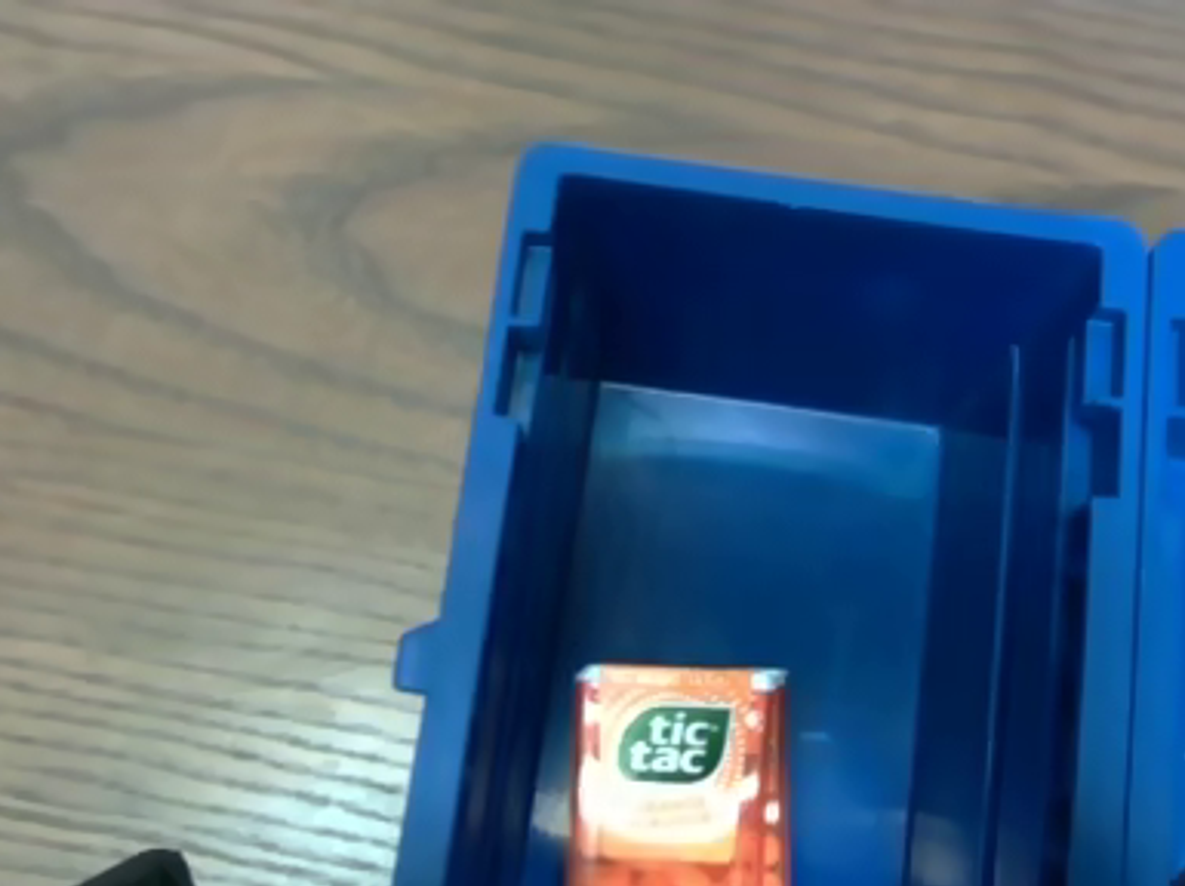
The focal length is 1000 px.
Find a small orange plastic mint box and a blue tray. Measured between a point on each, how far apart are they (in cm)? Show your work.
Small orange plastic mint box: pixel (675, 724), depth ~ 17.8 cm
Blue tray: pixel (1106, 616), depth ~ 14.1 cm
Offset across the image ~ 6.4 cm
Depth offset = 17.8 - 14.1 = 3.7 cm
Total distance = sqrt(offset across the image**2 + depth offset**2) = sqrt(6.4**2 + 3.7**2) = 7.4 cm
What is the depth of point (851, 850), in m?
0.213
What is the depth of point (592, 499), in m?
0.225
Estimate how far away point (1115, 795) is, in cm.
13.6
